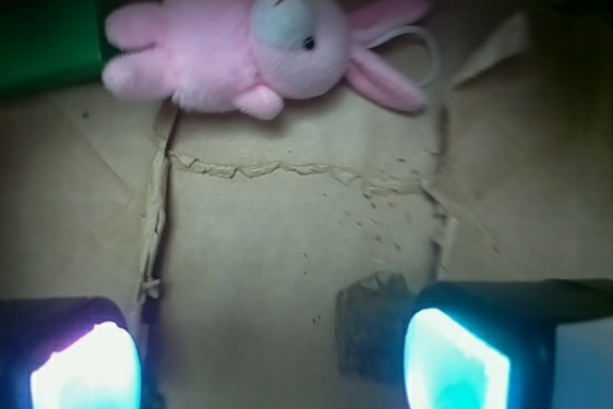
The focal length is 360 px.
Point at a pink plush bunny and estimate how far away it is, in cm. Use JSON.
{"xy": [255, 40], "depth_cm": 10.8}
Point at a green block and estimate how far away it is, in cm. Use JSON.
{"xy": [37, 34], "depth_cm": 13.1}
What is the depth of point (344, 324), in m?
0.137
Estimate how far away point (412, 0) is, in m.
0.128
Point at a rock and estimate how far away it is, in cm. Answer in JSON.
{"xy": [372, 323], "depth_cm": 13.3}
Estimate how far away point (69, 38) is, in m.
0.128
